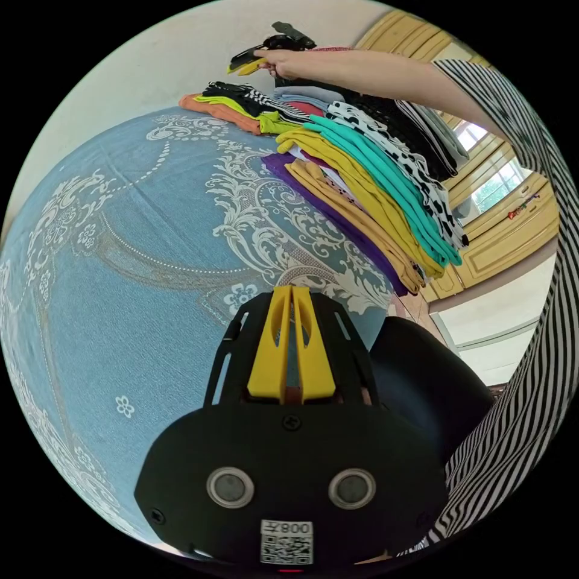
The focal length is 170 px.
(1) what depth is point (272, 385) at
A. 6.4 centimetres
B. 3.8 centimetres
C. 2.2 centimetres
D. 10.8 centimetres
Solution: A. 6.4 centimetres
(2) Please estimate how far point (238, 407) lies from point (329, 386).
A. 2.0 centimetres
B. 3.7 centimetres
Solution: B. 3.7 centimetres
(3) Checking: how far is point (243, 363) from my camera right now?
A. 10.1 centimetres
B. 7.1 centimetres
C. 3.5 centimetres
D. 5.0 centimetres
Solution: B. 7.1 centimetres
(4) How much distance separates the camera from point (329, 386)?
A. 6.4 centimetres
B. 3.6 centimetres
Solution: A. 6.4 centimetres
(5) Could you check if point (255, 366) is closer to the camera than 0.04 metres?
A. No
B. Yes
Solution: A. No
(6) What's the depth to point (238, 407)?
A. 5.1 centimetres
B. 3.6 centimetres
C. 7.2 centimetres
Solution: A. 5.1 centimetres
